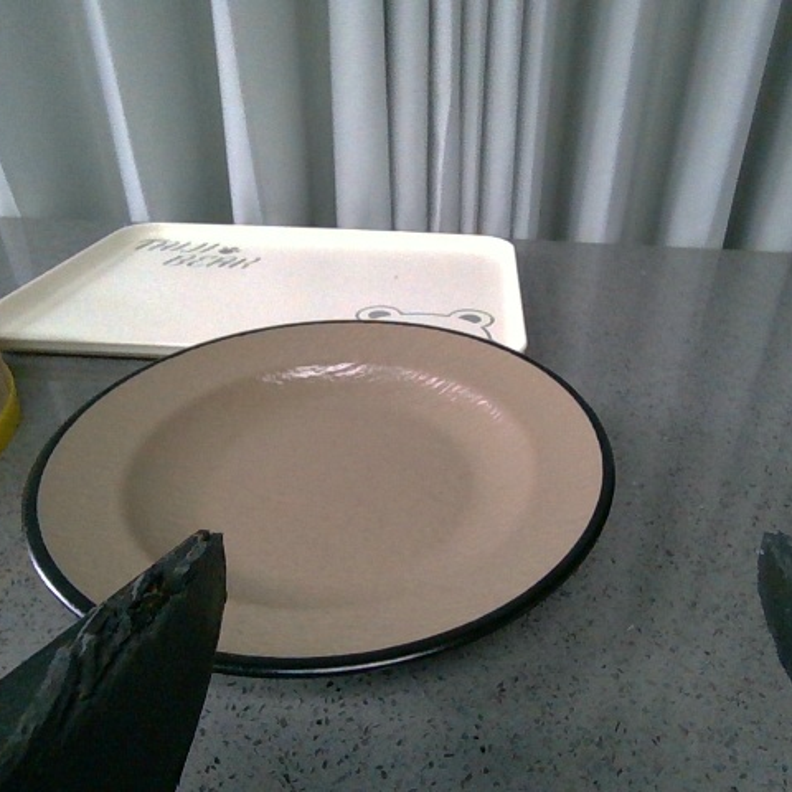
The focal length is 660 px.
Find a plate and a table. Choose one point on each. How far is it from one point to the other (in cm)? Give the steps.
Plate: pixel (325, 477), depth ~ 30.2 cm
Table: pixel (754, 380), depth ~ 42.6 cm
Gap in the image plane ~ 26.5 cm
Depth gap = 42.6 - 30.2 = 12.4 cm
Total distance = sqrt(gap in the image plane**2 + depth gap**2) = sqrt(26.5**2 + 12.4**2) = 29.3 cm
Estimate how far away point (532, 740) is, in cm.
20.8
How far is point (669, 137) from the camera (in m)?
0.660
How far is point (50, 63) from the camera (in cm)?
66.7
